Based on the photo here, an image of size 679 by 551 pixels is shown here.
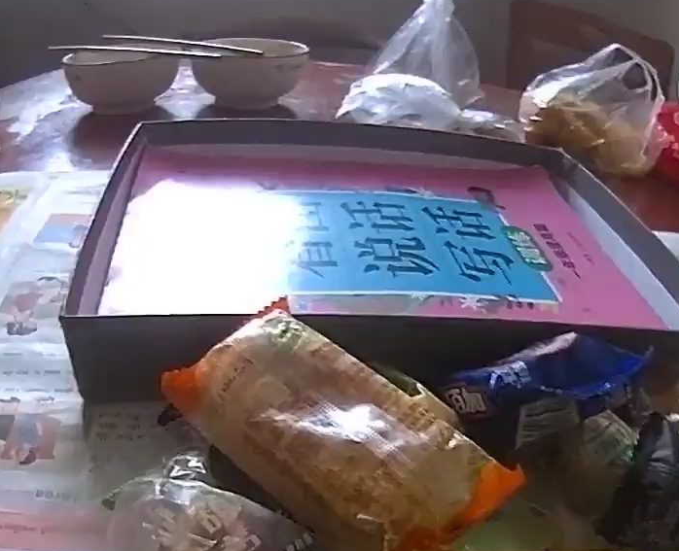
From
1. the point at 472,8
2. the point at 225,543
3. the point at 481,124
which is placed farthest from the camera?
the point at 472,8

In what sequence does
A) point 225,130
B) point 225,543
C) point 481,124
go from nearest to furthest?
point 225,543, point 225,130, point 481,124

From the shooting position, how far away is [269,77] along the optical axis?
535 millimetres

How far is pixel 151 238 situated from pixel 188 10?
1176mm

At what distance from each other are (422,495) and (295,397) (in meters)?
0.046

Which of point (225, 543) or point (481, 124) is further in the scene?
point (481, 124)

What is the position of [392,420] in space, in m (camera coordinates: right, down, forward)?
(0.014, 0.039, 0.157)

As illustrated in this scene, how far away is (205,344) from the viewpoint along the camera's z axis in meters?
0.209

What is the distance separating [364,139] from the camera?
1.371 feet

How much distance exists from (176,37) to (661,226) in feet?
3.856

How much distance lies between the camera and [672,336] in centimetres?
24.0

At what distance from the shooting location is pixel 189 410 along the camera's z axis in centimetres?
17.9

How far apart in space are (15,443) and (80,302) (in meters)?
0.061

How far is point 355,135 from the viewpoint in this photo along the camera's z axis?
0.416 m

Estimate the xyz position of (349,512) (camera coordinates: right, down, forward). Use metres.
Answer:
(0.003, 0.060, 0.144)

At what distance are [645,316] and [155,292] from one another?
0.251 m

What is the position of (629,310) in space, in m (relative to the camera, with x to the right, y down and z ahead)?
(0.157, 0.011, 0.302)

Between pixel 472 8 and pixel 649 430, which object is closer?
pixel 649 430

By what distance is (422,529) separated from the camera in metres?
0.140

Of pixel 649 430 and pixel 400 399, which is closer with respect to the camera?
pixel 400 399

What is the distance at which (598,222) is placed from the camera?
1.251ft

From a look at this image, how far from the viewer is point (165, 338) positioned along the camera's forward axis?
205 millimetres

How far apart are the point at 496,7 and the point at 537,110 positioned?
0.978 m
